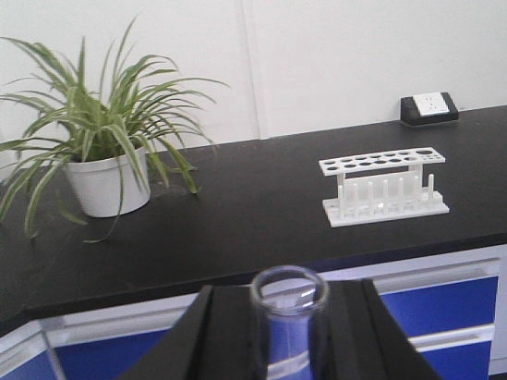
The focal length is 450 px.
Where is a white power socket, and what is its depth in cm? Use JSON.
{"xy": [431, 104], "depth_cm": 135.6}
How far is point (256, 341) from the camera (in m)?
0.093
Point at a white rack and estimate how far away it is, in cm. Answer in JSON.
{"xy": [389, 196], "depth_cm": 84.2}
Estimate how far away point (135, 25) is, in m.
1.192
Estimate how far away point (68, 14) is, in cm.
115.8
